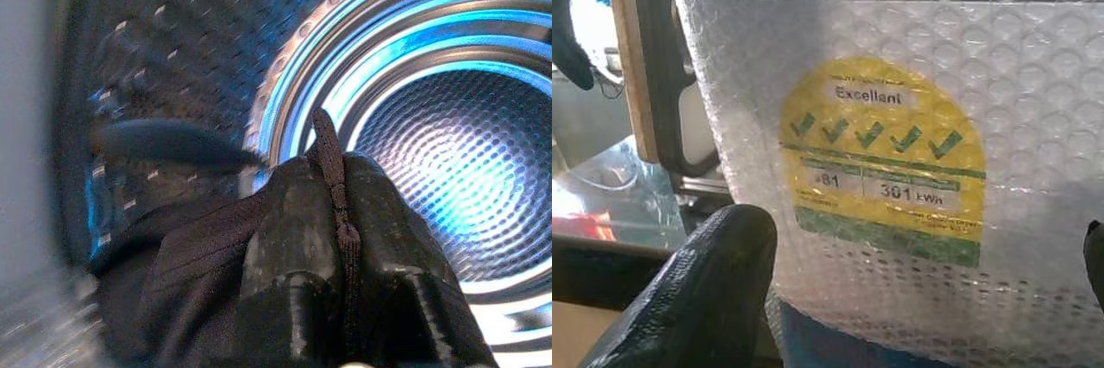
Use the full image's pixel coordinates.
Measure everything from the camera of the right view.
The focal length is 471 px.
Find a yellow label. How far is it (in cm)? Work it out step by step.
Location: (884, 155)
Edge pixels: (778, 129), (985, 176)
Span in pixels = sqrt((985 - 778)**2 + (176 - 129)**2) = 212 px
Physical span ~ 8.1 cm
Distance = focal length * physical span / span in pixels = 471 * 8.1 / 212 = 18.0 cm
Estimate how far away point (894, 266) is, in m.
0.209
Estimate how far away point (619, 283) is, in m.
0.460
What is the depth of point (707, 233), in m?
0.081
